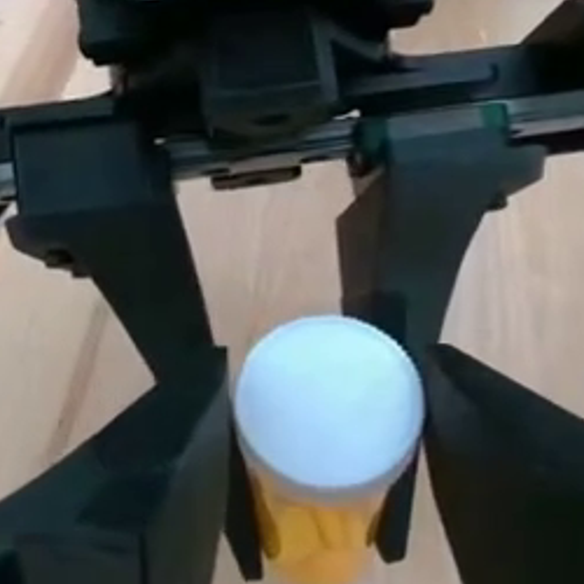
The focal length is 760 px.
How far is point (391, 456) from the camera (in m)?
0.097
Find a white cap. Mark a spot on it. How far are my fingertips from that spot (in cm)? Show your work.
Where the fingertips would meet: pixel (323, 376), depth ~ 10.9 cm
White cap: pixel (330, 384), depth ~ 10.2 cm
Ahead = object depth - fingertip depth = 10.2 - 10.9 = -0.7 cm
Right of the fingertips ~ 0.0 cm
Down from the fingertips ~ 0.0 cm
Total distance = sqrt(ahead**2 + right**2 + down**2) = sqrt((-0.7)**2 + 0.0**2 + 0.0**2) = 0.7 cm
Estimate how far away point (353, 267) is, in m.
0.154
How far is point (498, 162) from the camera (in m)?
0.130
